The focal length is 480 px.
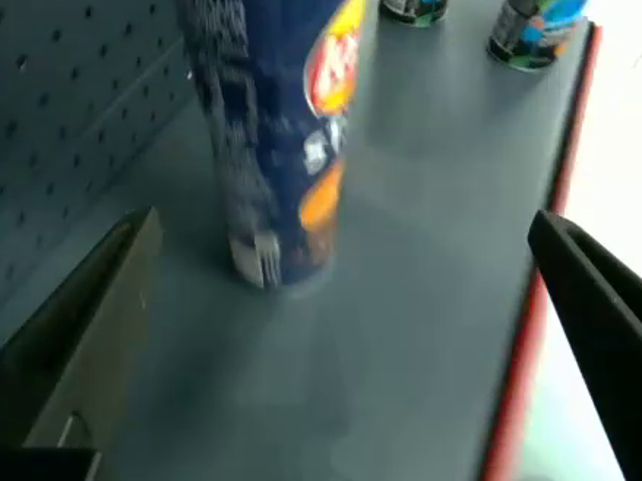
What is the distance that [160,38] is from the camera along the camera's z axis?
1.129 feet

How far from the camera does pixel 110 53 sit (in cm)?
30.4

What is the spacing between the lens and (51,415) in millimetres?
70

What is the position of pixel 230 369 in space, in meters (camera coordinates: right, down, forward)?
(-0.052, 0.074, 0.273)

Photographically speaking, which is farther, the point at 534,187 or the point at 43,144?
the point at 534,187

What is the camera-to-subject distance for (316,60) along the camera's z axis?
0.543 feet

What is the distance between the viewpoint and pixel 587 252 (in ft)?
0.365

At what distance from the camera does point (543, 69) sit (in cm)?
42.9

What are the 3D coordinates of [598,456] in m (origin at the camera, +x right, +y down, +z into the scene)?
(0.152, 0.119, 0.263)

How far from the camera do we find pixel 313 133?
19.2 centimetres

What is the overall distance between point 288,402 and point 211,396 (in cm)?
4.3

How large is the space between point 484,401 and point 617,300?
188 mm

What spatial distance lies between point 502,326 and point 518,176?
127 mm

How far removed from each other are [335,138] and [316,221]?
0.174 ft

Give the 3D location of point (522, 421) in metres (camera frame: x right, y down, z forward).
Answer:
(0.112, 0.101, 0.267)

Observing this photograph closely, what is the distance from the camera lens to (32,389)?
71mm

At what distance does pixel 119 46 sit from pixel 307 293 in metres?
0.201

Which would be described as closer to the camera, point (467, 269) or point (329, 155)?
point (329, 155)

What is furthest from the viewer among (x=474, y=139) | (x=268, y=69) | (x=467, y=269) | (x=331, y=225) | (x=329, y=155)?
(x=474, y=139)

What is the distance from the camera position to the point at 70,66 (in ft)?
0.912

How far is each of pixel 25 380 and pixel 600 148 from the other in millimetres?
423

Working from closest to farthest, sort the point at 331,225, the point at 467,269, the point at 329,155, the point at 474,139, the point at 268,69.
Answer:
1. the point at 268,69
2. the point at 329,155
3. the point at 331,225
4. the point at 467,269
5. the point at 474,139

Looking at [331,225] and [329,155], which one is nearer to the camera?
[329,155]
